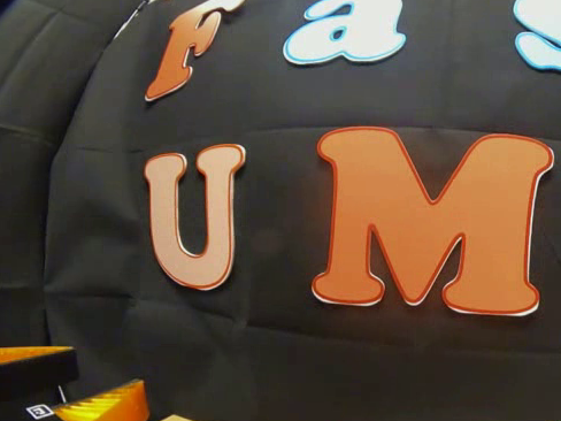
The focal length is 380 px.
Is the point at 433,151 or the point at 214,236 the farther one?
the point at 214,236

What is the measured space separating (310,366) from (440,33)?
0.711m

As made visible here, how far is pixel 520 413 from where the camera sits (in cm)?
44.5

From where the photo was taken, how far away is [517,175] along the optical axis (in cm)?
45.6

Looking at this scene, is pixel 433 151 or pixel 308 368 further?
pixel 308 368

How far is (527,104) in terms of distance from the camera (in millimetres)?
464

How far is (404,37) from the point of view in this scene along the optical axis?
1.891ft

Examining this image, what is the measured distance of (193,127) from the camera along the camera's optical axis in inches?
30.18

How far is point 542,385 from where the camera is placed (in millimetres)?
430

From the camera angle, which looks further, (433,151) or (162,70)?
(162,70)

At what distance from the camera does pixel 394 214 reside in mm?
538

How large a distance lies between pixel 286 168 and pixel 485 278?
1.261ft

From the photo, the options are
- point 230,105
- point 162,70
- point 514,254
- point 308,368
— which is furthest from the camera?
point 162,70

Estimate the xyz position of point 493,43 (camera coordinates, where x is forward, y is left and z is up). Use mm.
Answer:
(503, -315, 346)

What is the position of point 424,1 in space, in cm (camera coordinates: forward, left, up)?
(57.1, -20.9, 46.4)

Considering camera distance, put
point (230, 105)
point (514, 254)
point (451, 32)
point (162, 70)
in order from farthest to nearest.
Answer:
point (162, 70) → point (230, 105) → point (451, 32) → point (514, 254)

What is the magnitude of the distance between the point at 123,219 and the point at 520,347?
89.3 cm

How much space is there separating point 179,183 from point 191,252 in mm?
161

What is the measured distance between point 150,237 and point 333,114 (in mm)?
495

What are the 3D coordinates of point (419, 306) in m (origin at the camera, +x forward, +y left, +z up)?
(0.525, -0.210, -0.168)

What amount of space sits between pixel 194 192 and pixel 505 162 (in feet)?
1.869

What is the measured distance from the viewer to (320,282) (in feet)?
1.962

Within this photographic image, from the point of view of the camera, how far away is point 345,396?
23.36 inches
